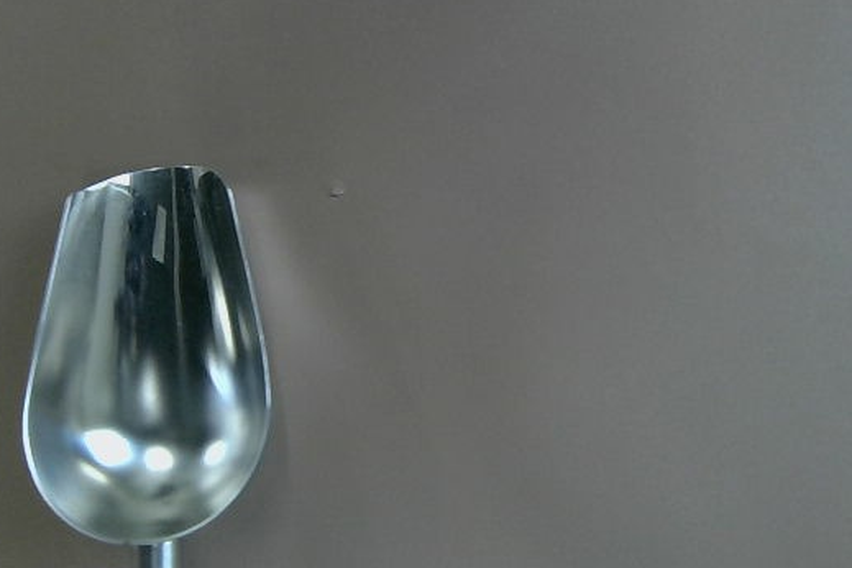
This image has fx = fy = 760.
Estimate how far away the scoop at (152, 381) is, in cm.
30.4
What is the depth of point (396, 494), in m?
0.32
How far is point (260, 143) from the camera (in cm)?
31.8
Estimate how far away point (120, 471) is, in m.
0.29
